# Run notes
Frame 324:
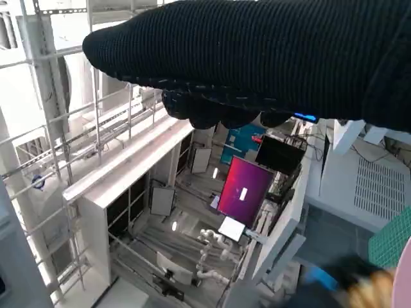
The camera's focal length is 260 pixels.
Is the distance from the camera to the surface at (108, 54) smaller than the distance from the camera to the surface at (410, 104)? no
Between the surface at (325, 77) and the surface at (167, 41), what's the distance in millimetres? 38 mm
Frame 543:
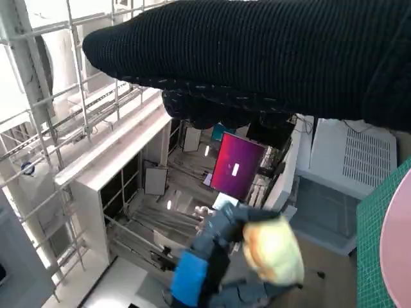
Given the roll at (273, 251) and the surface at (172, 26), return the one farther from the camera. the roll at (273, 251)
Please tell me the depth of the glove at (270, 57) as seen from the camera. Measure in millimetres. 79 mm
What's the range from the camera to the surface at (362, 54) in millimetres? 70 mm
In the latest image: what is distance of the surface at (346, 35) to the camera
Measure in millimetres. 71 mm
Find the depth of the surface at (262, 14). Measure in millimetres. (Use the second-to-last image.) 57 mm
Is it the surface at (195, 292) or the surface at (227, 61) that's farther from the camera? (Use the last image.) the surface at (195, 292)
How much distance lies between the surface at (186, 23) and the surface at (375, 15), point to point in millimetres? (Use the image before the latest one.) 39 mm
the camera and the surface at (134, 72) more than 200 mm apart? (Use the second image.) no
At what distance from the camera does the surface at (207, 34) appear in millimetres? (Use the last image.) 83 mm
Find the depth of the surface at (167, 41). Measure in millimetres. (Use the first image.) 64 mm
